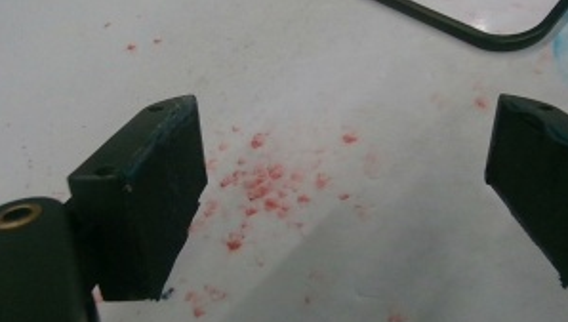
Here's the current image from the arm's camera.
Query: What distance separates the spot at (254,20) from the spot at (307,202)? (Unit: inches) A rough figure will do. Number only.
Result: 4
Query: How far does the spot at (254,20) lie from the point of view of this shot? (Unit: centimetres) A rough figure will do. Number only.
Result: 18
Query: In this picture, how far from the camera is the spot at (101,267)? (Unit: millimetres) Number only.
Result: 78
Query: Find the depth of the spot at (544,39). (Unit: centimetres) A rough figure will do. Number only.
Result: 14
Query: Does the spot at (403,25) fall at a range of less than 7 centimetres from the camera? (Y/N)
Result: N
